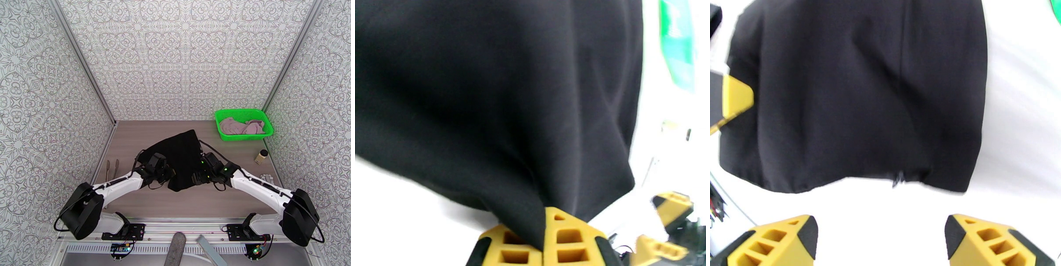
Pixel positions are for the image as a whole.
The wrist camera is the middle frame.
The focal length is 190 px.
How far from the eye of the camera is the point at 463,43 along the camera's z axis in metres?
0.09

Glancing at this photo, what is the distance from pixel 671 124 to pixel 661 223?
0.40 metres

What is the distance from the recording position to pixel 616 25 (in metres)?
0.17

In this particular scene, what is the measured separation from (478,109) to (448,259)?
15.3cm

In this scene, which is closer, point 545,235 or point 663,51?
point 545,235

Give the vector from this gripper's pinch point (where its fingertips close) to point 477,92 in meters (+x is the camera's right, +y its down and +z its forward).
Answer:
(-0.038, -0.070, 0.015)

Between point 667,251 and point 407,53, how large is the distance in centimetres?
27.2

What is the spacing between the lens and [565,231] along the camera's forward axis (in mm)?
68

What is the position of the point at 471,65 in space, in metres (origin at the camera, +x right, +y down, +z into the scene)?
(-0.039, -0.037, 0.098)

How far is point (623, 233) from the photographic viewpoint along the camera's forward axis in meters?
0.55

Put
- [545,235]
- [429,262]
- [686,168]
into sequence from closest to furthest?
[545,235]
[429,262]
[686,168]

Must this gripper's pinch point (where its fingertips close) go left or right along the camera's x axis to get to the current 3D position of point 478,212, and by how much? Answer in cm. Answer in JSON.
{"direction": "left", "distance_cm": 5.3}

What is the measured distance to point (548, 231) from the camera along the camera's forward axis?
0.216ft

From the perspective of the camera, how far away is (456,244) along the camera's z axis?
0.428 ft

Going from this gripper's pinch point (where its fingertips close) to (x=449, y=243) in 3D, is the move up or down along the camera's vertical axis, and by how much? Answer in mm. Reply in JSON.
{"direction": "down", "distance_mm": 57}

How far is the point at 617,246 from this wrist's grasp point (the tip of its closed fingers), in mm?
734

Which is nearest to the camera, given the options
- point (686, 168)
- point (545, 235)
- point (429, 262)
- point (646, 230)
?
point (545, 235)

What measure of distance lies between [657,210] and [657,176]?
1.649 feet

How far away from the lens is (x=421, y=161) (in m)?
0.09

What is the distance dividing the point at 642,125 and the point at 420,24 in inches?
15.53

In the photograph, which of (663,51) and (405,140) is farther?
(663,51)

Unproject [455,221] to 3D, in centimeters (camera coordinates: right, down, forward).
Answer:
(-6.8, 7.8, 12.6)

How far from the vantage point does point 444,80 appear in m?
0.10

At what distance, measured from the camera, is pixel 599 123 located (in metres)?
0.18

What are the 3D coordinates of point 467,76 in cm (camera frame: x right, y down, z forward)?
(-4.1, -3.0, 10.0)

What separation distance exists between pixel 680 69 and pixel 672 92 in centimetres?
21.3

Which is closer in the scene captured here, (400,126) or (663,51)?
(400,126)
